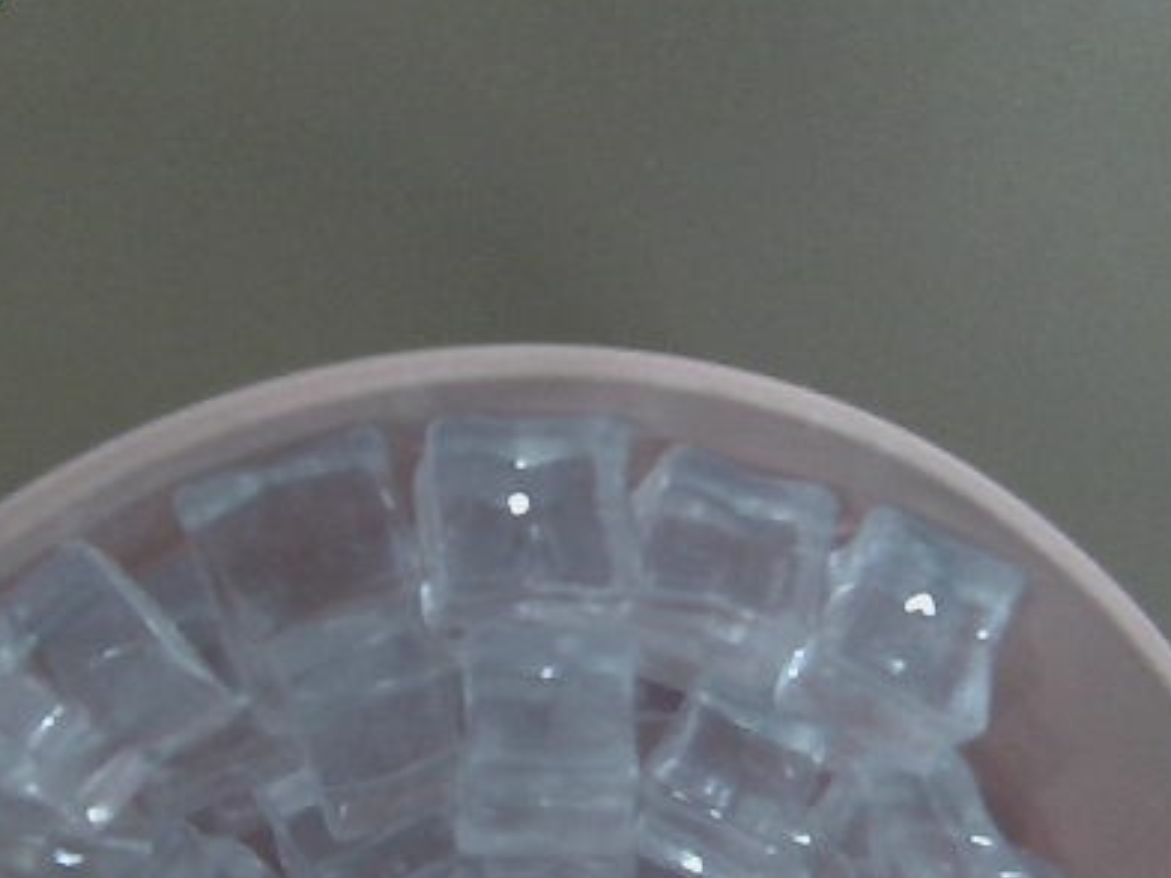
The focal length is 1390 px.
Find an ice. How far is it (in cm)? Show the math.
Position in the image: (733, 542)
Endpoints: (707, 669), (743, 466)
Apparent size = sqrt((743 - 707)^2 + (669 - 466)^2) = 206 px
Real size ≈ 2.6 cm
Depth = focal length * real size / apparent size = 1390 * 2.6 / 206 = 17.5 cm
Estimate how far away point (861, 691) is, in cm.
17.7
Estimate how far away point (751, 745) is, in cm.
18.1
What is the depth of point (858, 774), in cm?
18.6
